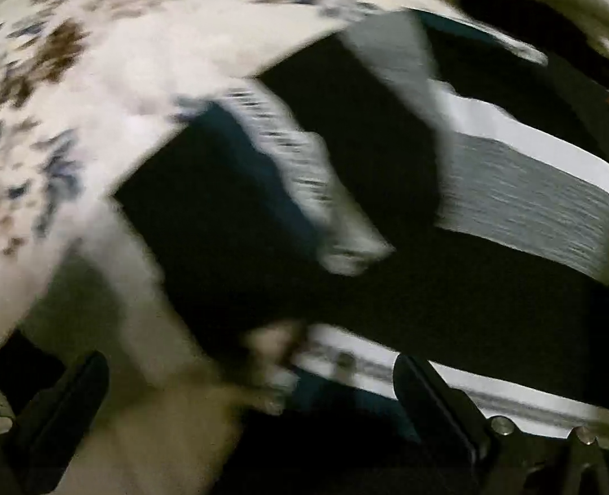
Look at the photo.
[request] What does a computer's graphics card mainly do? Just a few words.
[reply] Renders images for display
[request] distance the floral bedspread @ 66,105 and the surface at 428,57
[reply] about 0.309 m
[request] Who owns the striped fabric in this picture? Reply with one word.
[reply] Unknown
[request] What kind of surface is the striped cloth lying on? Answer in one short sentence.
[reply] It is lying on a pale fabric with a floral pattern.
[request] Guess how far the surface at 292,273 is from the lens.
[reply] about 0.174 m
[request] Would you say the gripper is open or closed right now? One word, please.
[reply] Open
